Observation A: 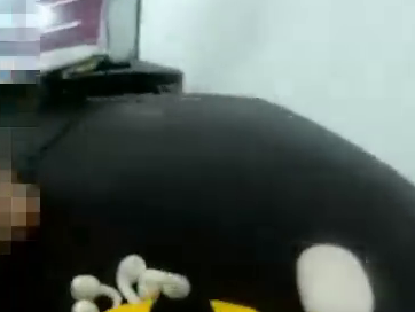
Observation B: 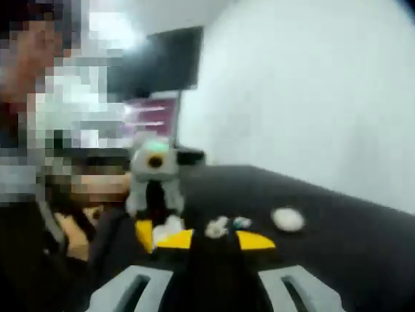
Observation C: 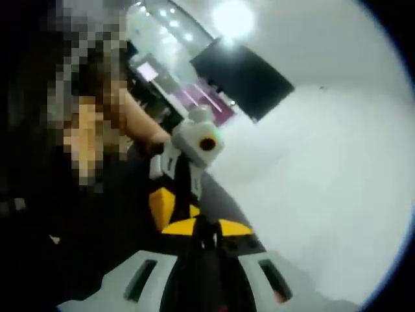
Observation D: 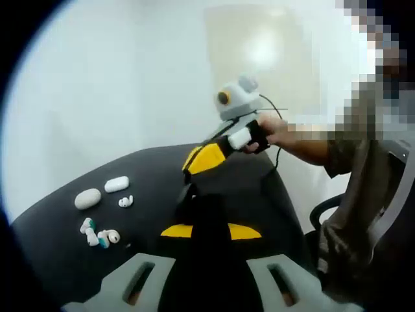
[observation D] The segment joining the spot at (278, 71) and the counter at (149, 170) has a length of 28.9in.
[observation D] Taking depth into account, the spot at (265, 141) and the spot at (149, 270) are 10.1in apart.
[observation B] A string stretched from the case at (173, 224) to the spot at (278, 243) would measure 6.3in.
